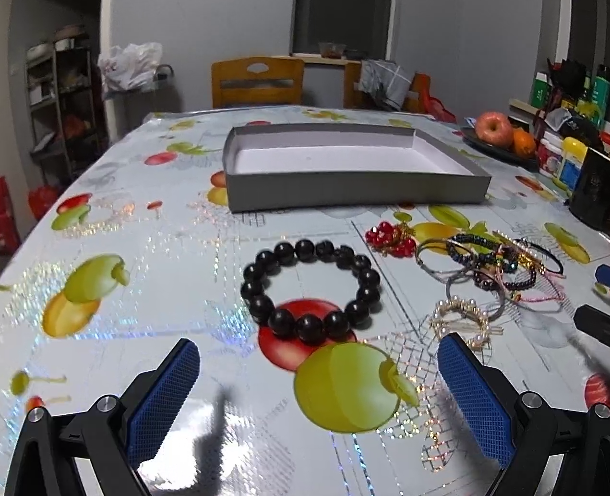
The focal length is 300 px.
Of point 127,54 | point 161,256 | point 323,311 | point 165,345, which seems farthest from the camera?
point 127,54

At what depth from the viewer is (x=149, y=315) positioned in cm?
16.2

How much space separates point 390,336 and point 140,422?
5.32 inches

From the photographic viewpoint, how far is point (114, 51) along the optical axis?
955 mm

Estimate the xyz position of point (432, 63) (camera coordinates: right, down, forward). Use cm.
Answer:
(68.7, -102.8, 129.0)

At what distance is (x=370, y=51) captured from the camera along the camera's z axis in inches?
51.27

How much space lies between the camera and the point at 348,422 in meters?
0.116

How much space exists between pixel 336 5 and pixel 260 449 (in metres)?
1.691

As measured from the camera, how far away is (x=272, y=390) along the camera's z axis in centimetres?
13.0

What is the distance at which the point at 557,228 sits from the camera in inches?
11.18

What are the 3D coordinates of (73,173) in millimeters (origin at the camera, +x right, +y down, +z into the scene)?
(-1934, -635, 1840)

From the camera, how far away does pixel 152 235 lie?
0.231 m

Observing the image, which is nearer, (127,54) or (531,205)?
(531,205)

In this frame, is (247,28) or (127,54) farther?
(247,28)

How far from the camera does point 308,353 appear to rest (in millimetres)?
149

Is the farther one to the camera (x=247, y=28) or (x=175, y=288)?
(x=247, y=28)

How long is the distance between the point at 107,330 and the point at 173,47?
145.9cm

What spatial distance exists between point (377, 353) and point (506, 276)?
14.3cm

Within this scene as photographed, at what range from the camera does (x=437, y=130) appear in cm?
64.1

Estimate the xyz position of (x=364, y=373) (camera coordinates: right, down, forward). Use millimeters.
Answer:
(30, 64, 138)

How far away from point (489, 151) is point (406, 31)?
3.792 feet

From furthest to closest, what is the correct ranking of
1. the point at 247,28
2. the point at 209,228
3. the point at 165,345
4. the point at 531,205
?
the point at 247,28 → the point at 531,205 → the point at 209,228 → the point at 165,345

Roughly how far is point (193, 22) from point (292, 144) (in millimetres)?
1200
